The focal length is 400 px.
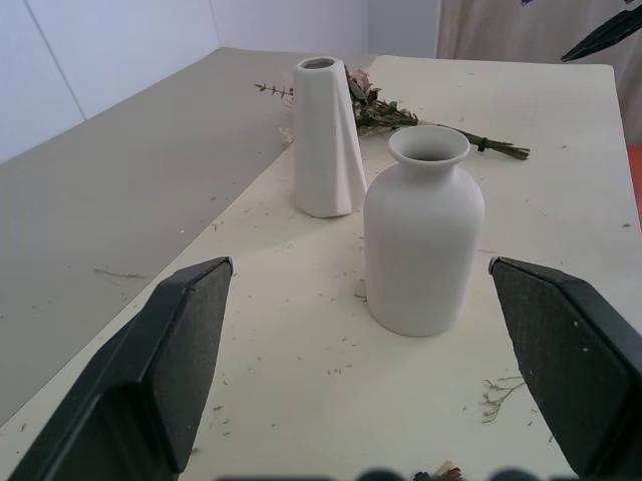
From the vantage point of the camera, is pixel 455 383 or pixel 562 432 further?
pixel 455 383

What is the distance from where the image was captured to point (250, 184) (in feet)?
1.53

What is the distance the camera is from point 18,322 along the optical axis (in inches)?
13.12

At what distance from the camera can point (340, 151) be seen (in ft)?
1.17

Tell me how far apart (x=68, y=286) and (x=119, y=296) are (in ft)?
0.20

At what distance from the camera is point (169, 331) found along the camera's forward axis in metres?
0.07

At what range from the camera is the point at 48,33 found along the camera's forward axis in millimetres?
590

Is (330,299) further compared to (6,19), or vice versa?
(6,19)

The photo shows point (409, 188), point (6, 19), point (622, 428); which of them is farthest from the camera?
point (6, 19)

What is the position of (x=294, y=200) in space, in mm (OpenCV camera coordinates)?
(-29, -46, 430)

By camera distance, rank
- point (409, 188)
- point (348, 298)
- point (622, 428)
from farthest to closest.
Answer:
point (348, 298) > point (409, 188) > point (622, 428)

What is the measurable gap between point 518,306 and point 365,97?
44.9 cm

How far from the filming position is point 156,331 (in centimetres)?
6.6

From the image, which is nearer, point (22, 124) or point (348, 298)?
point (348, 298)

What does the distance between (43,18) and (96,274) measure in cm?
46.7

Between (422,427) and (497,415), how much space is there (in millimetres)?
46

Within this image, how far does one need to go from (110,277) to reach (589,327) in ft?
1.26

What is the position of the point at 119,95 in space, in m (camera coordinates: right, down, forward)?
(-0.372, -0.273, 0.719)

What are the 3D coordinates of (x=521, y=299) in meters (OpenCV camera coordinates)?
(0.045, 0.013, 0.089)

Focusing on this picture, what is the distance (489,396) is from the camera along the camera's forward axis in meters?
0.25

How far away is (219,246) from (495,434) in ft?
0.91

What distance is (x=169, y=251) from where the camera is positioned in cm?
38.8

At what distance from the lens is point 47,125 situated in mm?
619
